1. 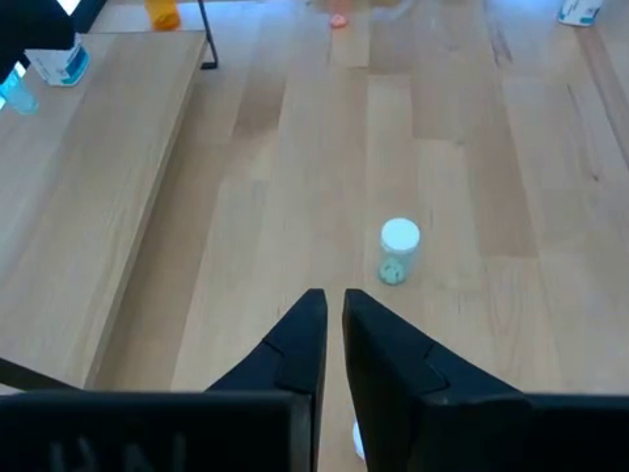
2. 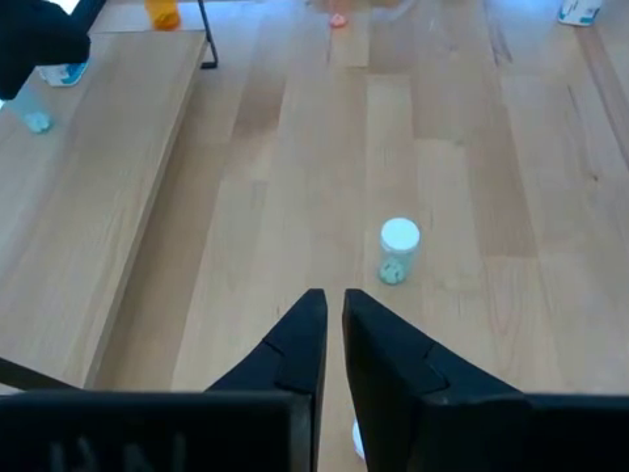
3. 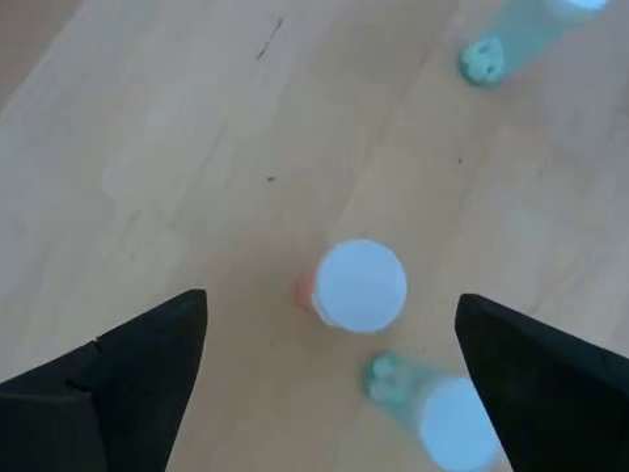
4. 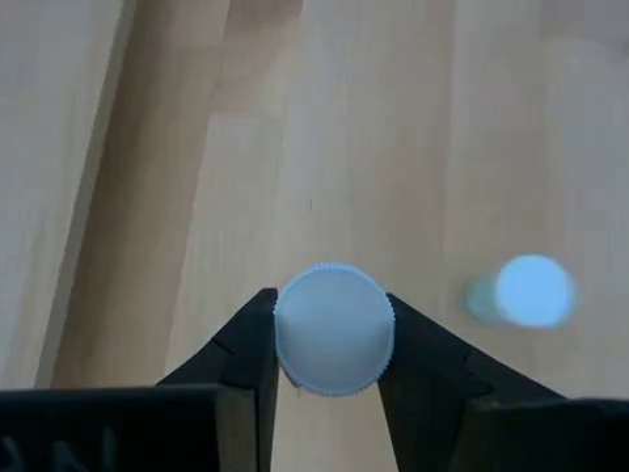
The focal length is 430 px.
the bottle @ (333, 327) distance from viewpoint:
0.086m
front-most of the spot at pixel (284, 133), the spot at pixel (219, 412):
the spot at pixel (219, 412)
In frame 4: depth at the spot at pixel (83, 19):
0.228m
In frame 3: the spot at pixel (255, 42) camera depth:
0.188m
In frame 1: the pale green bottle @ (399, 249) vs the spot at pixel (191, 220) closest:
the pale green bottle @ (399, 249)
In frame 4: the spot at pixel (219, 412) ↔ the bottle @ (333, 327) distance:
0.051m
